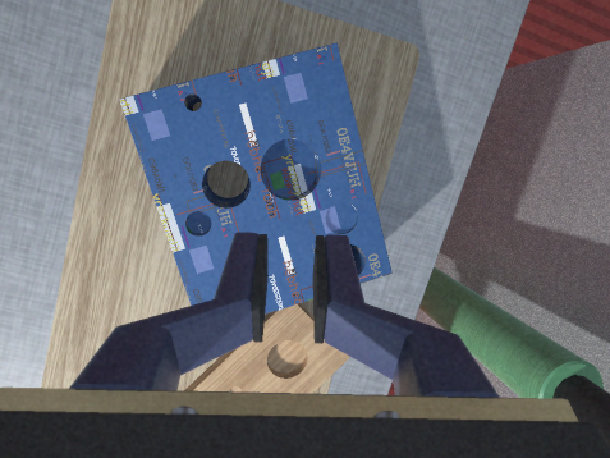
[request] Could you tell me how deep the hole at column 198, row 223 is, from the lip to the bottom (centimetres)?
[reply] Approx. 1 cm.
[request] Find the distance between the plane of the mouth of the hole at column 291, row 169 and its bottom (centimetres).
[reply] Approx. 2 cm.
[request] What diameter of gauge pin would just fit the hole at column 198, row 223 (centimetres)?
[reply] Approx. 2 cm.
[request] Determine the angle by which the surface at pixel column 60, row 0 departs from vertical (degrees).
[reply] Approx. 90 deg.
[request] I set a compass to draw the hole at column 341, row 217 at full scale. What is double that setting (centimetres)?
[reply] Approx. 3 cm.
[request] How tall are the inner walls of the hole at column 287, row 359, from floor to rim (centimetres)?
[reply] Approx. 1 cm.
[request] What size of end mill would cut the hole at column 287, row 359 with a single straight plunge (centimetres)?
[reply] Approx. 4 cm.
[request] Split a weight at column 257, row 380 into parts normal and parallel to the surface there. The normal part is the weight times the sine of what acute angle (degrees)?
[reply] Approx. 90 deg.
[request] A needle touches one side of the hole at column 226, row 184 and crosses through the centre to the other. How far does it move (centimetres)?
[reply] Approx. 4 cm.
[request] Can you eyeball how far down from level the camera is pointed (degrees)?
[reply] Approx. 75 deg.
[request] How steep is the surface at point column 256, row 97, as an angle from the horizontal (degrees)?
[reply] Approx. 0 deg.
